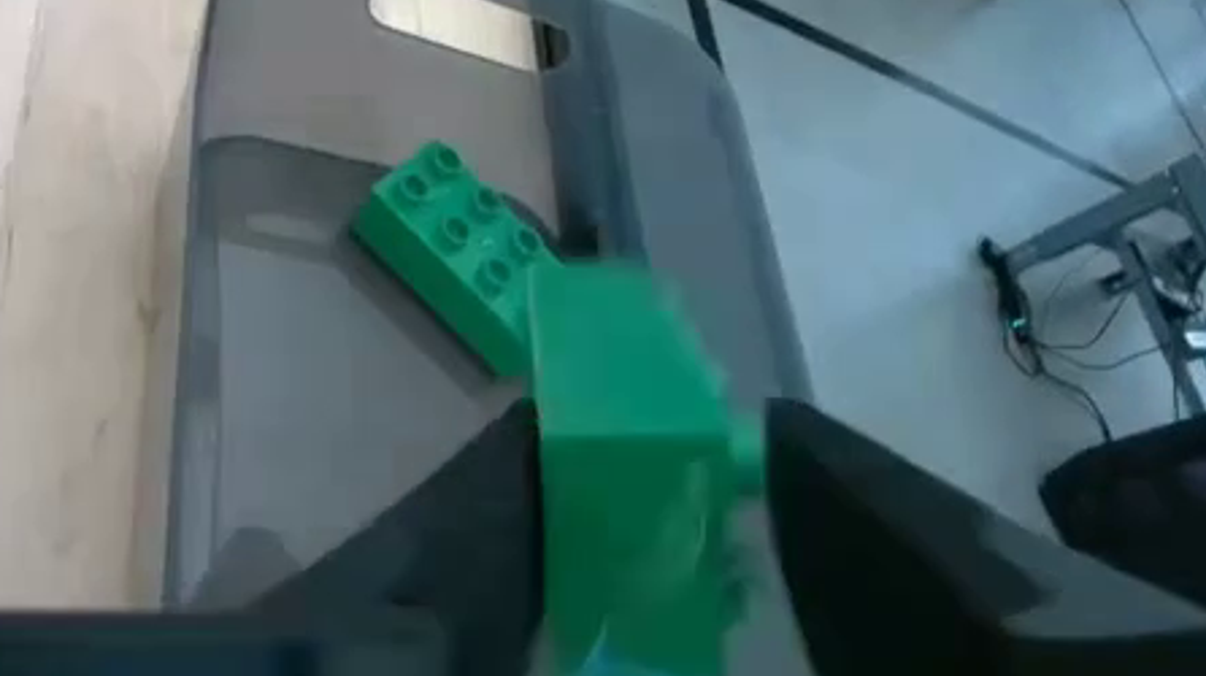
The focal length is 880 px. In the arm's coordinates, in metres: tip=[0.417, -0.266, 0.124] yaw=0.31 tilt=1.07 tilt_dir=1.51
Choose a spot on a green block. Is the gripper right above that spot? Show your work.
Green block: at (631, 498)
Spot straight below the gripper: (649, 433)
Error right in the image ≈ -0.011 m
Error up in the image ≈ -0.014 m
Image right, in the arm's axes = (cos(yaw), sin(yaw)) = (cos(0.31), sin(0.31)) = (0.952, 0.305)
Image up, in the arm's axes = (-sin(yaw), cos(yaw)) = (-0.305, 0.952)
Move = error right × image right + error up × image up = -0.011 × (0.952, 0.305) + (-0.014) × (-0.305, 0.952) = (-0.006, -0.017) m
Goal = tip + move = (0.417, -0.266) + (-0.006, -0.017) = (0.411, -0.283) m
Length of the move = √((-0.006)² + (-0.017)²) = 0.018 m
Lined up (within 0.02 m)? 0.018 < 0.02, so yes
